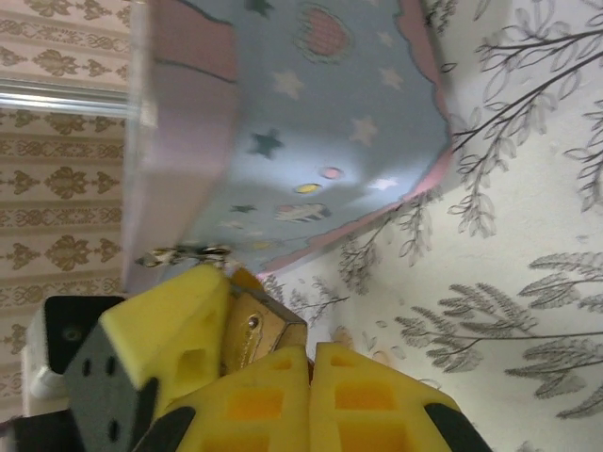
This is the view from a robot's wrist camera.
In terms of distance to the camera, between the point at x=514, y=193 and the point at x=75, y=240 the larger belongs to the point at x=75, y=240.
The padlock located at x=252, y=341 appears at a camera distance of 108 mm.
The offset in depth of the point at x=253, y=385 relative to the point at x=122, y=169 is -695 mm.
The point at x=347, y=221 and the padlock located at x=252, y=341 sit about 49 mm from each other.
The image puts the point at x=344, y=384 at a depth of 71 mm.
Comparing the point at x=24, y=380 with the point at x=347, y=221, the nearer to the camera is the point at x=347, y=221.
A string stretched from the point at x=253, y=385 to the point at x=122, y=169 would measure 802 mm.
